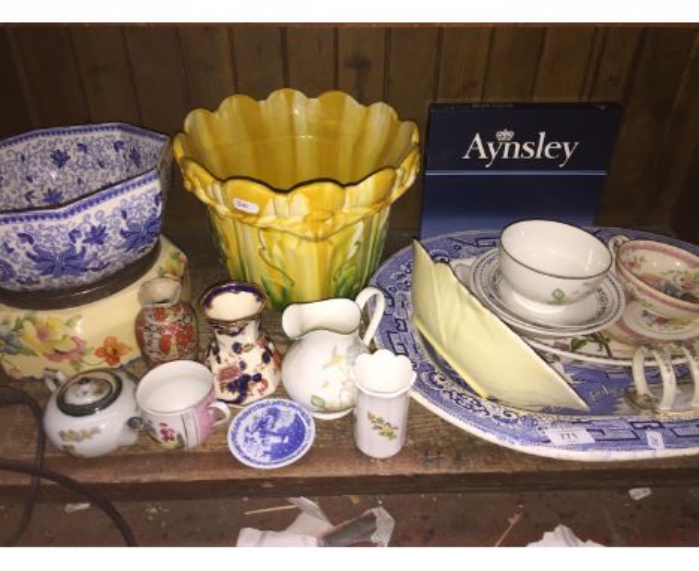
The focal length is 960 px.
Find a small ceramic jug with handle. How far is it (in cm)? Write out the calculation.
Position in the image: (327, 352)
Edges: (308, 410), (363, 289)
Size in the image = √((363 - 308)² + (410 - 289)²) = 133 px
True size ≈ 11.0 cm
Distance = focal length × true size / size in the image = 960 × 11.0 / 133 = 79.4 cm
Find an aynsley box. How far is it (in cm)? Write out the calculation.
Position in the image: (514, 163)
Edges: (423, 181), (613, 145)
Size in the image = √((613 - 423)² + (181 - 145)²) = 193 px
True size ≈ 18.8 cm
Distance = focal length × true size / size in the image = 960 × 18.8 / 193 = 93.5 cm
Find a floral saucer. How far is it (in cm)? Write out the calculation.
Position in the image: (554, 314)
Edges: (457, 274), (617, 319)
Size in the image = √((617 - 457)² + (319 - 274)²) = 166 px
True size ≈ 14.6 cm
Distance = focal length × true size / size in the image = 960 × 14.6 / 166 = 84.4 cm
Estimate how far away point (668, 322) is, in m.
0.848
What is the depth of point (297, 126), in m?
0.922
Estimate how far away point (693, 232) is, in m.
1.030
